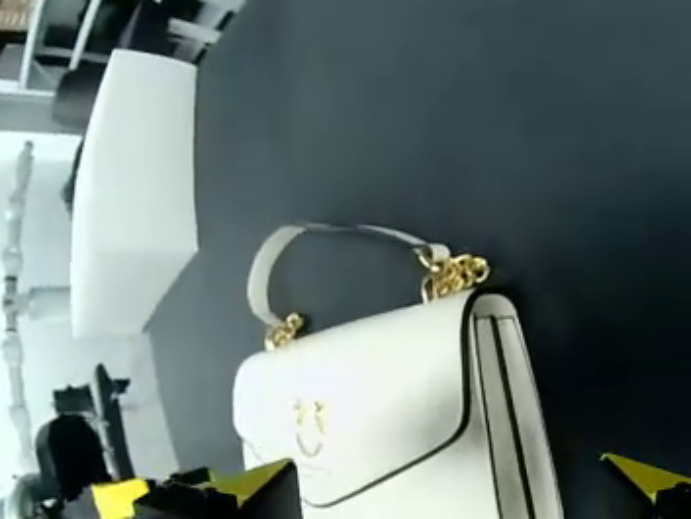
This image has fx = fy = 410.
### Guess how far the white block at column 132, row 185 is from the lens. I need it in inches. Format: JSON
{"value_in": 17.9}

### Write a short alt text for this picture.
A white handbag with gold hardware lies on a dark surface in front of a robot gripper.

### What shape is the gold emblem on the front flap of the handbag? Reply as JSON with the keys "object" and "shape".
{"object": "gold emblem", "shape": "horseshoe-like U"}

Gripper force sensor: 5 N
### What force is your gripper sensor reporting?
5 N

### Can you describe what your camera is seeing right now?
A white handbag with dark edging, a short top handle and gold-coloured chain links rests on a dark grey surface. A plain white block sits near the edge of that surface, with some cluttered equipment beyond it on the left. Yellow and black gripper parts show along the bottom of the view.

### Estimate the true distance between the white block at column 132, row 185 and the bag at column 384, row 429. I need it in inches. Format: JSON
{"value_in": 17.2}

